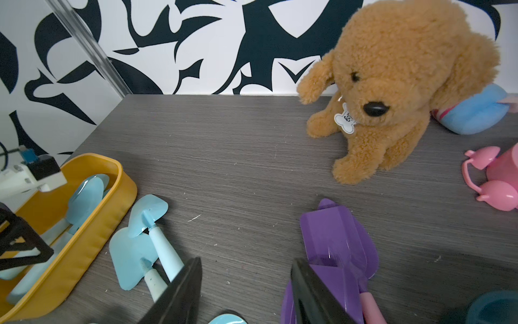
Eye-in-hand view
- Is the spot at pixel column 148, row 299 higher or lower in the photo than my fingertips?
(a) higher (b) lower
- b
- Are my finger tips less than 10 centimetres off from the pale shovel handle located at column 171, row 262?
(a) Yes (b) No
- b
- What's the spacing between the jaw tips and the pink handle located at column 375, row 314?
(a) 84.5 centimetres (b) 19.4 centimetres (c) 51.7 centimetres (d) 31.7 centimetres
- b
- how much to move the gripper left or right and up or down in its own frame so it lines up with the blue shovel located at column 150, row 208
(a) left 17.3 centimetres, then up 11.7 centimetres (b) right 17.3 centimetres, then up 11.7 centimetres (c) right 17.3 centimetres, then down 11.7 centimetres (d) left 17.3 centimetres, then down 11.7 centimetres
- d
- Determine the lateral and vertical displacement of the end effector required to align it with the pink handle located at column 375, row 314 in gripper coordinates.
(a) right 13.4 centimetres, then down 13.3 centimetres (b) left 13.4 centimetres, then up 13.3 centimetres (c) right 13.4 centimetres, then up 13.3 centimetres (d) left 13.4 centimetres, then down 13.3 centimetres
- a
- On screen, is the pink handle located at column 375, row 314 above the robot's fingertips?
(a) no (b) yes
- a
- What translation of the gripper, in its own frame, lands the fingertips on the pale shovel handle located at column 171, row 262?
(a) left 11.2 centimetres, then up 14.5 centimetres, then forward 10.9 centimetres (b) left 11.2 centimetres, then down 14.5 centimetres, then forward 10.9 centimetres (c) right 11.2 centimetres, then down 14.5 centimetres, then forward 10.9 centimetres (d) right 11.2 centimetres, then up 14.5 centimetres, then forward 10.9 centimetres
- b
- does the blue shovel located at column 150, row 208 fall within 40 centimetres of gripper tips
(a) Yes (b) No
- a
